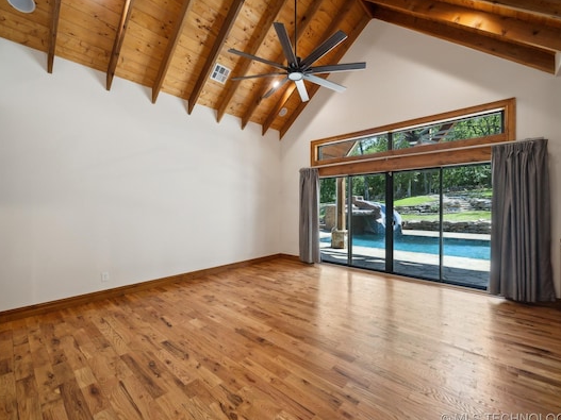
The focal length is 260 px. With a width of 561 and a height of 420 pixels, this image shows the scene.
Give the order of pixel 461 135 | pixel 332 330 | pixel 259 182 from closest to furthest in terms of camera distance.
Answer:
1. pixel 332 330
2. pixel 461 135
3. pixel 259 182

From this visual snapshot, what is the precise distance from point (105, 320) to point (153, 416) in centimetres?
194

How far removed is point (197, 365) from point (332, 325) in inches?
56.4

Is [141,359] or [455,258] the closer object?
[141,359]

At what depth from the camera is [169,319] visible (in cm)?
320

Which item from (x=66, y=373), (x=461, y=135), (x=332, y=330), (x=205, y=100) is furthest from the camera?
(x=205, y=100)

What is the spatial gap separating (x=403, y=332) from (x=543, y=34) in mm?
3835

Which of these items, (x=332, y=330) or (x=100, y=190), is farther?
(x=100, y=190)

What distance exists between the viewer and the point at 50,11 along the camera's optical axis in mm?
3270

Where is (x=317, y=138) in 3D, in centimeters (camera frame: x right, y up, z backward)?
(87, 163, -578)

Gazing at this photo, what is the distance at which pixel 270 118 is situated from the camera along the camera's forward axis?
601 cm

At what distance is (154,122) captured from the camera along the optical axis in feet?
14.9

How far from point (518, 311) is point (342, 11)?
545cm

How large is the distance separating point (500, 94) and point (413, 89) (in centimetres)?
127

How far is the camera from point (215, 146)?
5.35 metres

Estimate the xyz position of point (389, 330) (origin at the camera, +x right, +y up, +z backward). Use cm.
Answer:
(119, -130, -275)

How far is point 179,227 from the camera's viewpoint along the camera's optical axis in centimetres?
485

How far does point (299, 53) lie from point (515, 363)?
5.67m

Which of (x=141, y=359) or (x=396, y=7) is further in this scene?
(x=396, y=7)

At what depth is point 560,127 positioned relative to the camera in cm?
311

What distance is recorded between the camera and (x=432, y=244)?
4.34 meters

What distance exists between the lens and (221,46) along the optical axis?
402 centimetres

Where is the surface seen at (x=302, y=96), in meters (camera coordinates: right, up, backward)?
(0.38, 1.85, -4.12)
